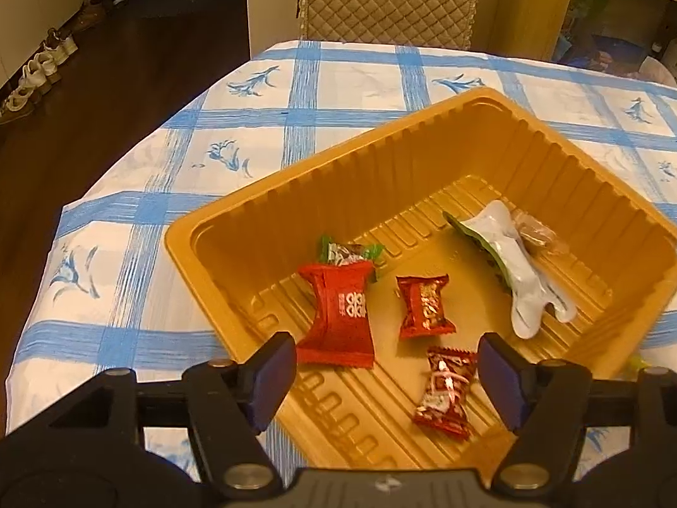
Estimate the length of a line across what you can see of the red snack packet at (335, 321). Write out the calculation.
Real span ≈ 5.8 cm
Edges: (335, 266), (335, 364)
Span in the image = 364 − 266 = 98 px
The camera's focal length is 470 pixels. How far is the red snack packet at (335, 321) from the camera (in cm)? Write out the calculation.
Depth = focal length × real span ÷ span in the image = 470 × 5.8 ÷ 98 = 27.8 cm
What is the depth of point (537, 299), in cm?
28.0
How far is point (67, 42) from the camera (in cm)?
177.4
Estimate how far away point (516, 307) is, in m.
0.283
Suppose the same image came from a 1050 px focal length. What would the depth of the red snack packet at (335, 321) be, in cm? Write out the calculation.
Depth = focal length × real span ÷ span in the image = 1050 × 5.8 ÷ 98 = 62.1 cm
